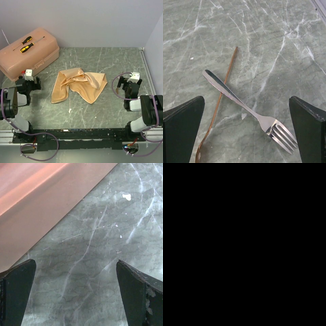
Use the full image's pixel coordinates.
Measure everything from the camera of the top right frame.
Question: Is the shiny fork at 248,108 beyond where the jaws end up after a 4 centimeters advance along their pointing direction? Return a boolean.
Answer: false

